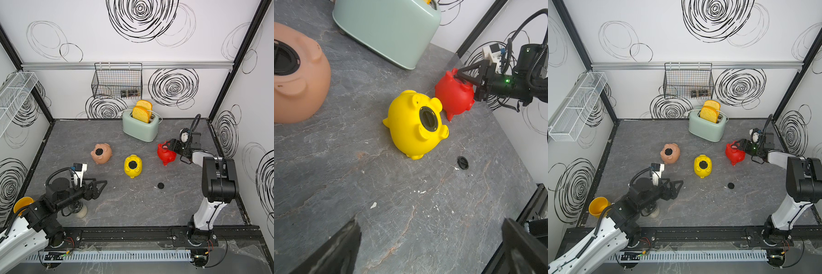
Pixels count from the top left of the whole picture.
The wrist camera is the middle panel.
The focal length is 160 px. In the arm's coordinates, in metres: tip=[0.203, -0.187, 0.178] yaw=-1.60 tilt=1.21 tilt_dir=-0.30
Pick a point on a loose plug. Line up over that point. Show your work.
Loose plug: pixel (462, 162)
Going straight down, the gripper lands at: (354, 244)
Gap right in the picture ≈ 0.227 m
Gap up in the picture ≈ 0.183 m
Picture right, in the arm's axes = (cos(yaw), sin(yaw)) = (cos(-1.60), sin(-1.60)) = (-0.029, -1.000)
Picture up, in the arm's axes = (-sin(yaw), cos(yaw)) = (1.000, -0.029)
Move = gap right · picture right + gap up · picture up = 0.227 · (-0.029, -1.000) + 0.183 · (1.000, -0.029) = (0.176, -0.232) m
Goal = tip + move = (0.203, -0.187) + (0.176, -0.232) = (0.379, -0.419) m
Length of the move = √(0.176² + (-0.232)²) = 0.291 m
Lined up before moving (within 0.02 m)? 0.291 ≥ 0.02, so no
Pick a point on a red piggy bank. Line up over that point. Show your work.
Red piggy bank: pixel (455, 96)
Going straight down, the gripper lands at: (354, 244)
Gap right in the picture ≈ 0.158 m
Gap up in the picture ≈ 0.323 m
Picture right, in the arm's axes = (cos(yaw), sin(yaw)) = (cos(-1.60), sin(-1.60)) = (-0.029, -1.000)
Picture up, in the arm's axes = (-sin(yaw), cos(yaw)) = (1.000, -0.029)
Move = gap right · picture right + gap up · picture up = 0.158 · (-0.029, -1.000) + 0.323 · (1.000, -0.029) = (0.318, -0.167) m
Goal = tip + move = (0.203, -0.187) + (0.318, -0.167) = (0.521, -0.354) m
Length of the move = √(0.318² + (-0.167)²) = 0.359 m
Lined up before moving (within 0.02 m)? 0.359 ≥ 0.02, so no
